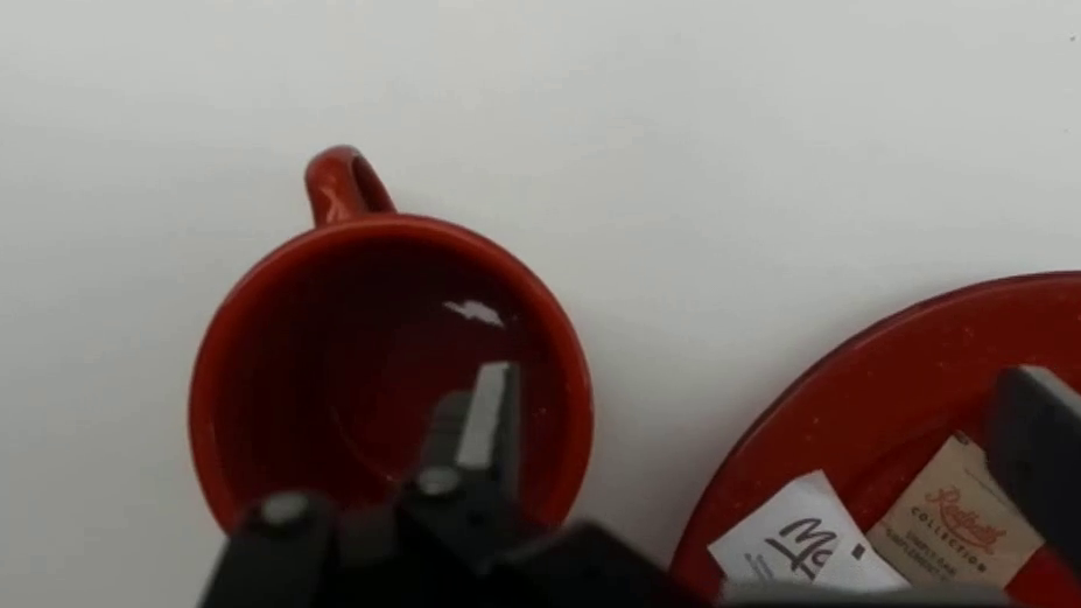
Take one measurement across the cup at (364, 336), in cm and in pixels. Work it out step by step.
Physical span ~ 8.6 cm
Edge pixels: (203, 340), (573, 333)
Span in pixels = sqrt((573 - 203)**2 + (340 - 333)**2) = 370 px
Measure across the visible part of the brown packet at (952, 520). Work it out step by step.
Physical span ~ 4.3 cm
Edge pixels: (910, 484), (1015, 574)
Span in pixels = sqrt((1015 - 910)**2 + (574 - 484)**2) = 138 px
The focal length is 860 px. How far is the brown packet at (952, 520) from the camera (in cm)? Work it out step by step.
Depth = focal length * physical span / span in pixels = 860 * 4.3 / 138 = 26.8 cm
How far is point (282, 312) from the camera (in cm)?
22.4
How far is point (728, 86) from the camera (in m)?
0.273
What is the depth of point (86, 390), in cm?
27.4
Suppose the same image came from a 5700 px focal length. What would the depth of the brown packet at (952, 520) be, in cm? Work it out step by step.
Depth = focal length * physical span / span in pixels = 5700 * 4.3 / 138 = 177.6 cm
